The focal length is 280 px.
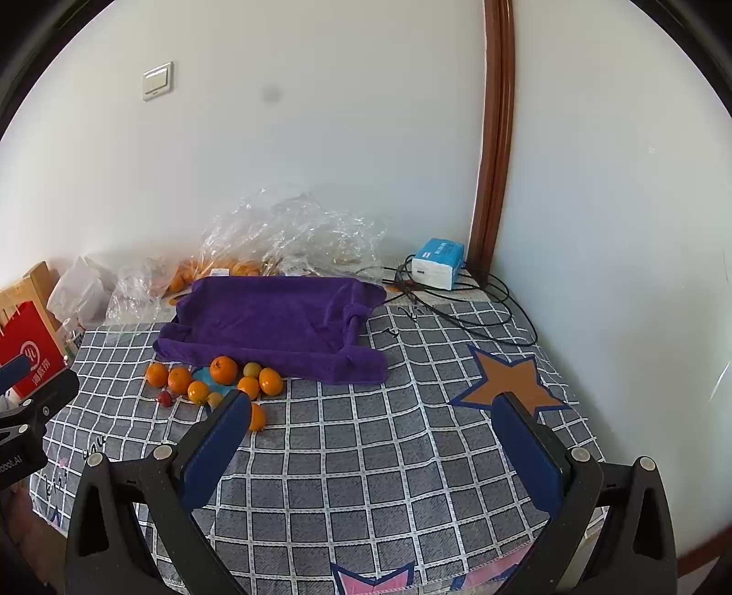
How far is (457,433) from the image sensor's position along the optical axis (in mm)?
303

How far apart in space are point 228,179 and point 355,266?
1.192 ft

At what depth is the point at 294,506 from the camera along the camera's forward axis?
0.231m

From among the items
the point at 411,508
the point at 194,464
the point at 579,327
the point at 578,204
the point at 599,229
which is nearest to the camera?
the point at 194,464

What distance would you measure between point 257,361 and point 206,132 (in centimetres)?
52.6

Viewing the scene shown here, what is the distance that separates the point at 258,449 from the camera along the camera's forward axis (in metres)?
0.282

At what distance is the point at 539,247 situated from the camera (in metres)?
0.494

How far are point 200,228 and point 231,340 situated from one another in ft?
1.156

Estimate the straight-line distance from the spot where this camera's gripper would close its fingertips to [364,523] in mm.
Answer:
198

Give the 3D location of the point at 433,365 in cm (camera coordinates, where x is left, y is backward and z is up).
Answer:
(-9.0, -39.7, -7.9)

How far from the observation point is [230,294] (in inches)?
20.35

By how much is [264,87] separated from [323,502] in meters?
0.728

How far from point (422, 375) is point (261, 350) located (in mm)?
225

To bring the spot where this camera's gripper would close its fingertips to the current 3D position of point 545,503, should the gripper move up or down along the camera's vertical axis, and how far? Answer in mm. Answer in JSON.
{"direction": "down", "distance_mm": 20}

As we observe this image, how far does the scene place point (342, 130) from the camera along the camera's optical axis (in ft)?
1.704

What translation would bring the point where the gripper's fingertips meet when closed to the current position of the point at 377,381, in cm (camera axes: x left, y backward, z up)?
(-0.7, -24.2, -5.7)

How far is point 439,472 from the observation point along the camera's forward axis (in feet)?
0.840

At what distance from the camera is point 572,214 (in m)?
0.381

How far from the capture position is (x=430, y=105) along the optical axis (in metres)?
0.503

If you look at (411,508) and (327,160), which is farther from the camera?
(327,160)

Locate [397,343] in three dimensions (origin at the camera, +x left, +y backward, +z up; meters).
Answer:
(-0.039, -0.424, -0.049)

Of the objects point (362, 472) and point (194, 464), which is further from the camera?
point (362, 472)

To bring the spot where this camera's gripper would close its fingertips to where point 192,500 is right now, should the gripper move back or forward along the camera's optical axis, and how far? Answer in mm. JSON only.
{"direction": "back", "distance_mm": 75}

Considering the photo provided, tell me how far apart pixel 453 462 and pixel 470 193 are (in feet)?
2.001

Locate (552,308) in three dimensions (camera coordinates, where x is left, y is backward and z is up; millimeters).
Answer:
(-352, -469, 6)

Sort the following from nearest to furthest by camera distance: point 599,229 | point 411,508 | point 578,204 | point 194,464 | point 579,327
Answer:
1. point 194,464
2. point 411,508
3. point 599,229
4. point 578,204
5. point 579,327

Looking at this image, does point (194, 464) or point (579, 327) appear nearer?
point (194, 464)
